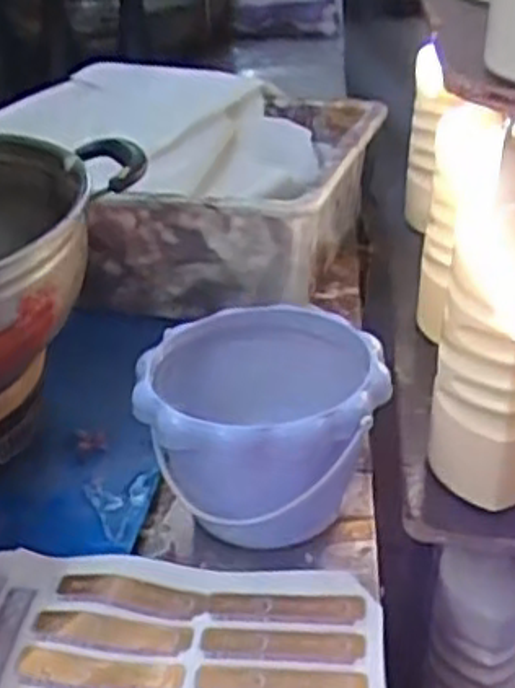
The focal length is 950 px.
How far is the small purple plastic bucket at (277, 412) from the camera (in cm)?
63.7
